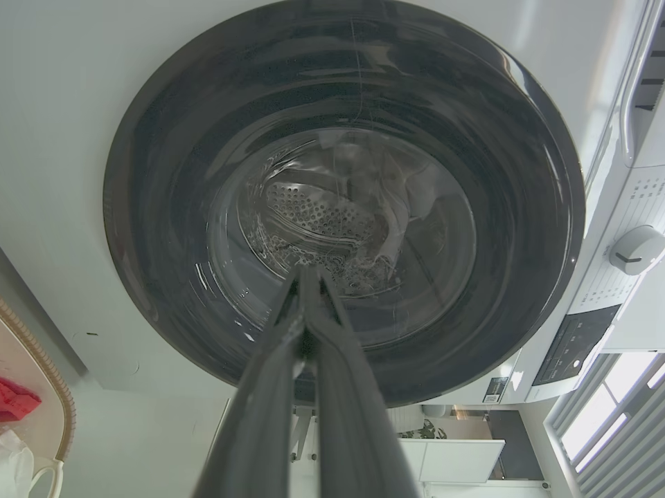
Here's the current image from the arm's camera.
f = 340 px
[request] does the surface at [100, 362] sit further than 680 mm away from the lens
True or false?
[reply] false
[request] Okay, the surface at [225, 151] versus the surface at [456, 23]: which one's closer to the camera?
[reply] surface at [456, 23]
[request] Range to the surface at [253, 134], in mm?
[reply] 287
